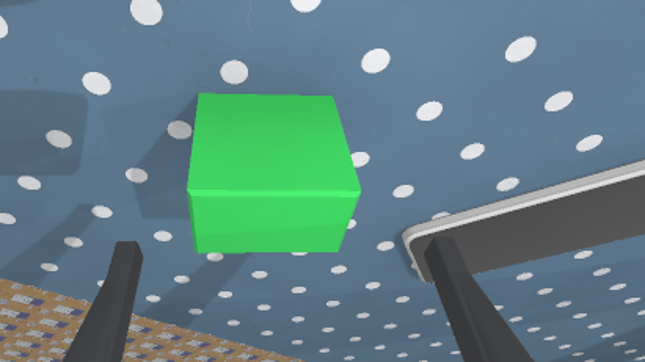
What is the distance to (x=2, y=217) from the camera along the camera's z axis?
185 millimetres

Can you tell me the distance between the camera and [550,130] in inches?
7.90

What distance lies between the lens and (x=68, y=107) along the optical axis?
14.1cm

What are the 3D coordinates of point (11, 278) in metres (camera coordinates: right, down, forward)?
(-0.215, 0.069, 0.232)

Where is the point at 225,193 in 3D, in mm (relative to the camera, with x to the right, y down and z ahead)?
(-31, 4, 117)

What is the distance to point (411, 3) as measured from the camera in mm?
137

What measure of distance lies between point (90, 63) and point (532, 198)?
232 mm

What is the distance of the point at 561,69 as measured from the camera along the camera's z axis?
173mm

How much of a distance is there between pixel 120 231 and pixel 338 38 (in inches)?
6.56

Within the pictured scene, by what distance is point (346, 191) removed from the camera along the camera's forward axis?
0.126 m

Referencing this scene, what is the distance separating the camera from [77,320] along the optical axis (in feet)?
7.510

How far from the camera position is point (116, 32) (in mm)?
122
